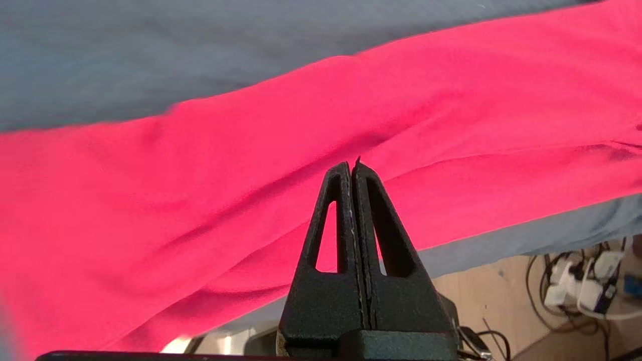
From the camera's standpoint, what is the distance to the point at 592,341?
3.439 feet

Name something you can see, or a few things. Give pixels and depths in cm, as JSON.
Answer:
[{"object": "red fabric", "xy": [200, 176], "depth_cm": 16.2}]

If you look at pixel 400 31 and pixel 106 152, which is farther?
pixel 400 31

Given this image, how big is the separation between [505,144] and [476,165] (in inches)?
0.93

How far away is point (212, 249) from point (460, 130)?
169 mm

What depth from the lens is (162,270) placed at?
15.7 centimetres

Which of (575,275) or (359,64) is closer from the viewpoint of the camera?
(359,64)

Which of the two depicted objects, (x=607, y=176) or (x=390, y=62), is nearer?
(x=390, y=62)

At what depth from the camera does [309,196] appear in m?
0.18

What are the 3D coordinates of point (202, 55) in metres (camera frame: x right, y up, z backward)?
(-0.065, 0.070, -0.175)

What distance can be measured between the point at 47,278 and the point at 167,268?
52 millimetres

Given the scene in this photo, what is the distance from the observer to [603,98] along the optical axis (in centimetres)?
24.3

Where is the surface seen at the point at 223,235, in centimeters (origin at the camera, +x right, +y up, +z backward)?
(-5.1, -2.6, -16.7)

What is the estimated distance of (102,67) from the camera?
16.2cm

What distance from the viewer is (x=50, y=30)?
6.06 inches

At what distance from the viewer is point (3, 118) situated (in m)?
0.15

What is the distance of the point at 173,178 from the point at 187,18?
0.09 metres

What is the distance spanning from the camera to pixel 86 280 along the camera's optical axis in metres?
0.15
